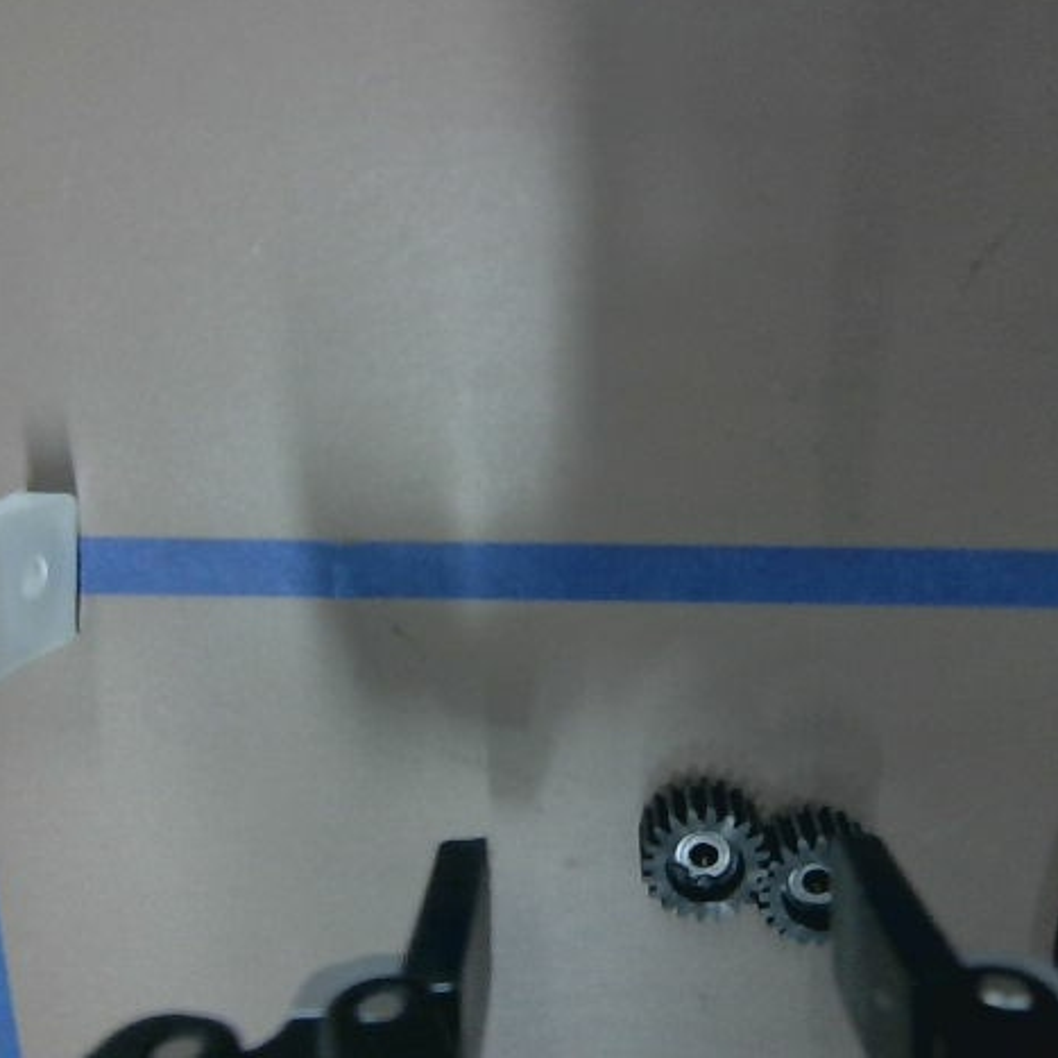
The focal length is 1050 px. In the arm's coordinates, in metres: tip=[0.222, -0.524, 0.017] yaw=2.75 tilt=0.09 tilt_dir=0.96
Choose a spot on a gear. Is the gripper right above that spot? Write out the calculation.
Gear: at (703, 855)
Where the gripper would land: (652, 831)
Error right in the picture ~ 0.009 m
Error up in the picture ~ -0.006 m
Picture right, in the arm's axes = (cos(yaw), sin(yaw)) = (cos(2.75), sin(2.75)) = (-0.924, 0.382)
Picture up, in the arm's axes = (-sin(yaw), cos(yaw)) = (-0.382, -0.924)
Move = error right * picture right + error up * picture up = 0.009 * (-0.924, 0.382) + (-0.006) * (-0.382, -0.924) = (-0.006, 0.009) m
Target = tip + move = (0.222, -0.524) + (-0.006, 0.009) = (0.216, -0.515) m
Length of the move = sqrt((-0.006)**2 + 0.009**2) = 0.011 m
Lined up (within 0.02 m)? 0.011 < 0.02, so yes
